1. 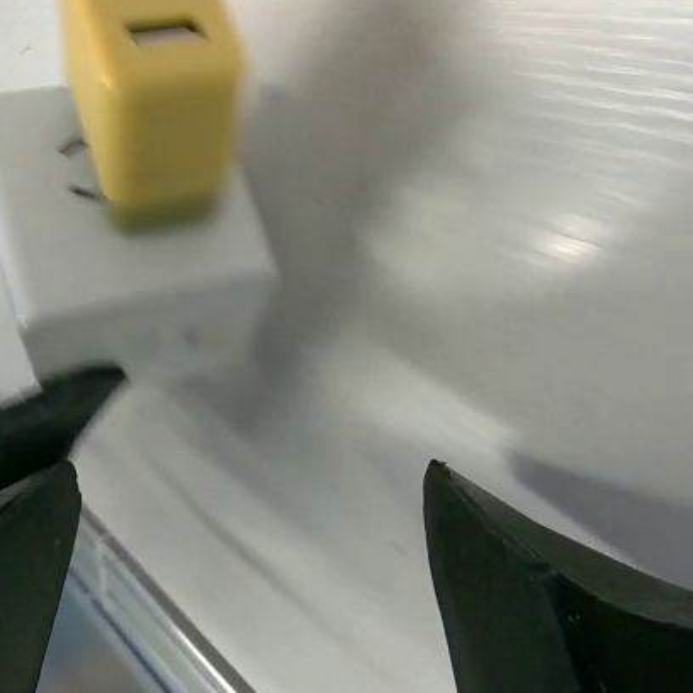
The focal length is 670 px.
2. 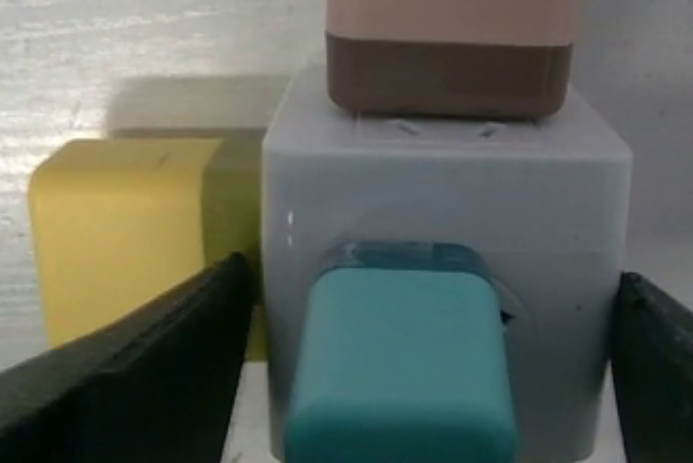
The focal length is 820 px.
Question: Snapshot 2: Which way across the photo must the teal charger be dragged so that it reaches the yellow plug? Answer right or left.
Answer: Left

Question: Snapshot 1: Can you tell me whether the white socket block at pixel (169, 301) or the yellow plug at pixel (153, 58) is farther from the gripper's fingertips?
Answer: The yellow plug

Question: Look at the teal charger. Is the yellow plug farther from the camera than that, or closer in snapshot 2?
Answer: Farther

